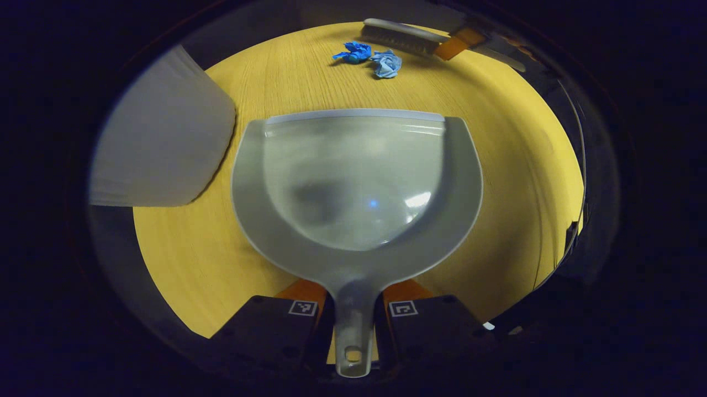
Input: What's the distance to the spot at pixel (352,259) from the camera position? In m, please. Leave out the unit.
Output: 0.130
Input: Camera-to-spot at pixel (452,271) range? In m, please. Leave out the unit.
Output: 0.146
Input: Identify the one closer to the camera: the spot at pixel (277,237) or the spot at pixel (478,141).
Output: spot at pixel (277,237)
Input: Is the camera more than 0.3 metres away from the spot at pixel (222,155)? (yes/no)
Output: No
